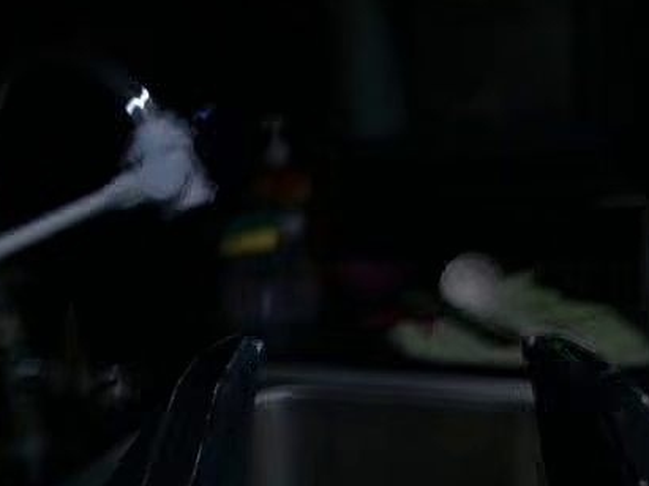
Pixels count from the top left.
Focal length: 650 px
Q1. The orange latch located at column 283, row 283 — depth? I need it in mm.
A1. no orange latch in this image

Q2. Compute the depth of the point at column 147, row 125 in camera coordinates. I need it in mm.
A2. 409

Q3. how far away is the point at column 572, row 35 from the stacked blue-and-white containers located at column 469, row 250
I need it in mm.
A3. not in view

